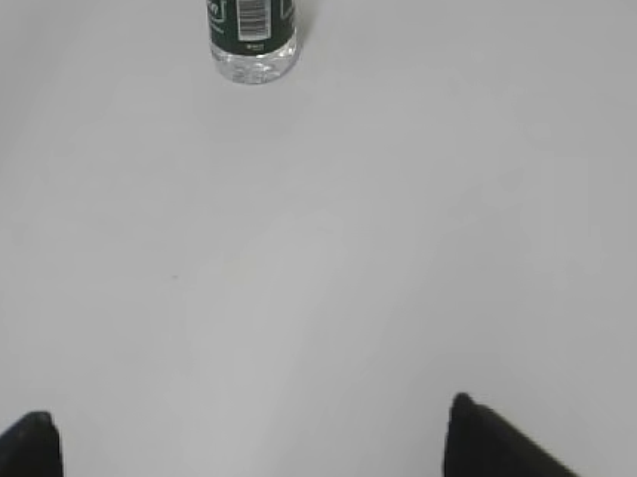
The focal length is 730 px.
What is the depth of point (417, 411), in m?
0.33
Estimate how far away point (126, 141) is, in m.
0.45
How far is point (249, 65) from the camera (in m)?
0.47
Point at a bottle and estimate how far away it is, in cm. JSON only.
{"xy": [251, 0], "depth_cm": 42.8}
